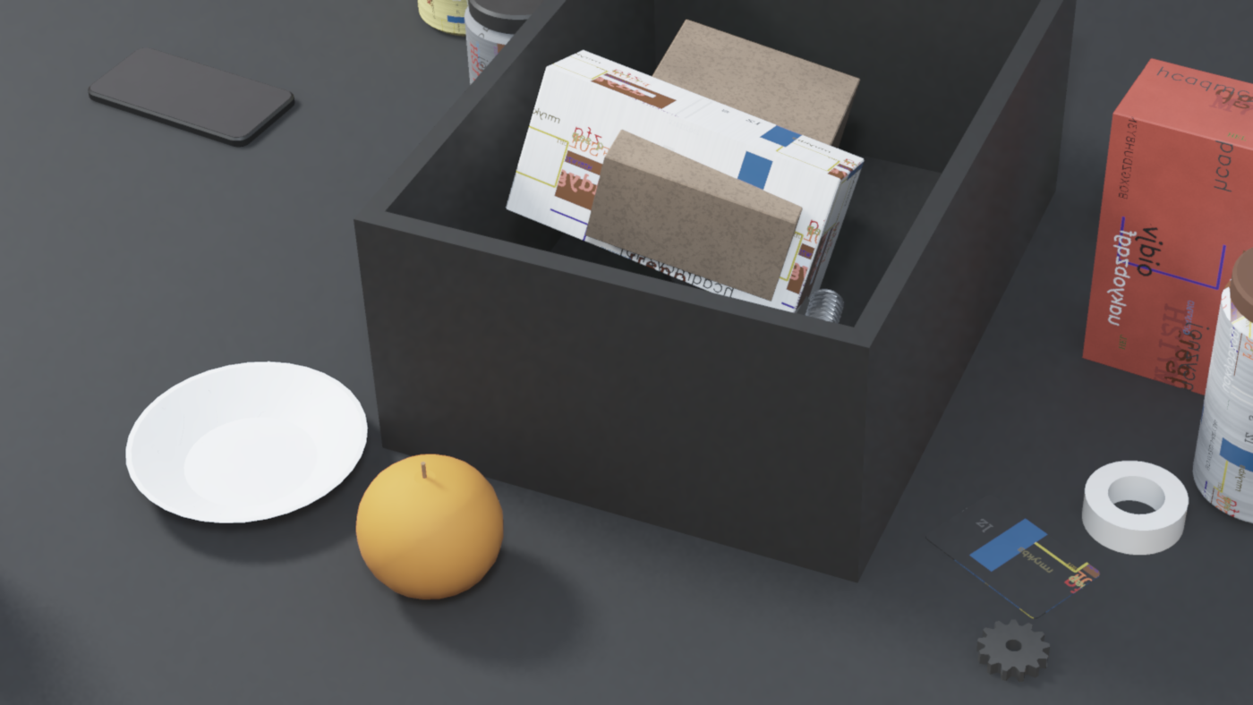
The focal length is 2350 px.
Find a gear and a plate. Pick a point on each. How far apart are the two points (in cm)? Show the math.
Gear: at (1008, 659), depth ≈ 125.2 cm
Plate: at (246, 442), depth ≈ 140.8 cm
Gap in the image plane ≈ 44.4 cm
Depth gap = 140.8 - 125.2 = 15.6 cm
Straight-line distance = √(gap in the image plane² + depth gap²) = √(44.4² + 15.6²) = 47.1 cm
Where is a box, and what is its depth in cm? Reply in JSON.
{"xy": [702, 199], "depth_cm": 132.4}
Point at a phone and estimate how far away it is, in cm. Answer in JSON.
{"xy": [191, 97], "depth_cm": 169.1}
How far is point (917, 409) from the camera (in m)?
1.346
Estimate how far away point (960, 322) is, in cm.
140.0
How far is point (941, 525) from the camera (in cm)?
134.1
